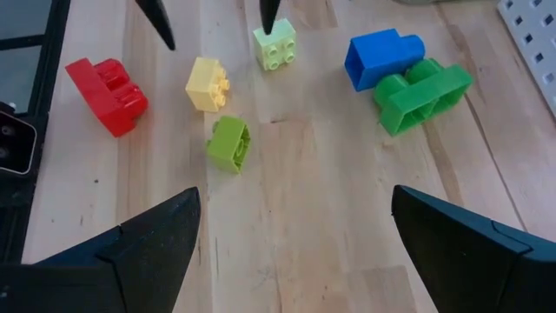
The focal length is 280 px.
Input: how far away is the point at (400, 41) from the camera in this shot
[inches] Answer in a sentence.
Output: Seen from the camera, the point at (400, 41) lies at a depth of 8.8in.
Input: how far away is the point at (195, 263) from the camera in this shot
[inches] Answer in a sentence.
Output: Seen from the camera, the point at (195, 263) lies at a depth of 7.9in.
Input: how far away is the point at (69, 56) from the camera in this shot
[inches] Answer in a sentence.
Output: Seen from the camera, the point at (69, 56) lies at a depth of 10.9in.
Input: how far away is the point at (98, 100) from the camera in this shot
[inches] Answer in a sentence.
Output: Seen from the camera, the point at (98, 100) lies at a depth of 8.5in.
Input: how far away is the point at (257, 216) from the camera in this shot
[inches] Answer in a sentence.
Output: Seen from the camera, the point at (257, 216) lies at a depth of 8.3in.
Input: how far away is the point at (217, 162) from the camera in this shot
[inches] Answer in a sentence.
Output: Seen from the camera, the point at (217, 162) lies at a depth of 8.2in.
